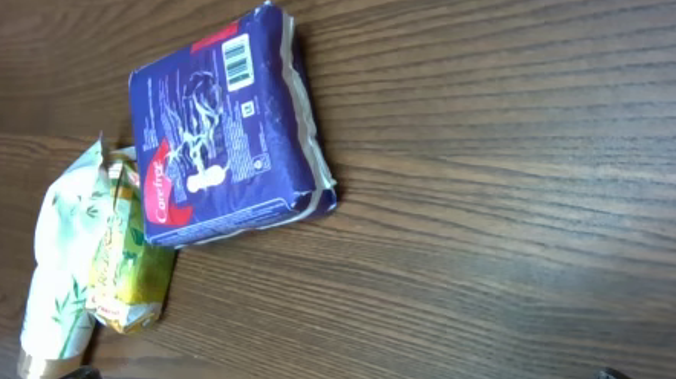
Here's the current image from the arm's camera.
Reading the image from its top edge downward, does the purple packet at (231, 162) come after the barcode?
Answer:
yes
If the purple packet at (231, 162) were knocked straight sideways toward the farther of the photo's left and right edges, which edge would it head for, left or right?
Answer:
right
